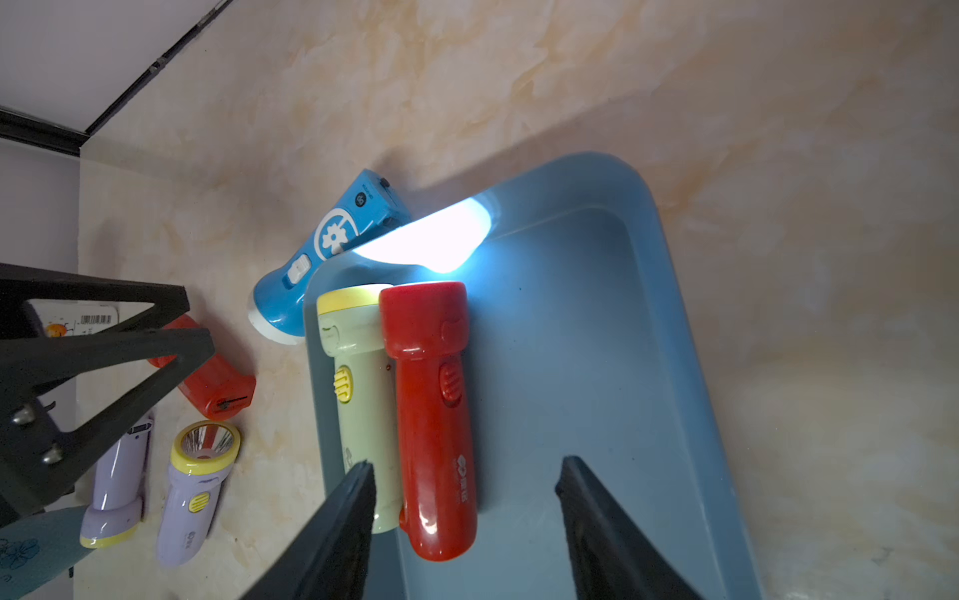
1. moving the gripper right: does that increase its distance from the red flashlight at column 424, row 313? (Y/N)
Y
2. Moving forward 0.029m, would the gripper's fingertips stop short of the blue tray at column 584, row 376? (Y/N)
Y
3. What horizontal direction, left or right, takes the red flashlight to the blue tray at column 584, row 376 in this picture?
right
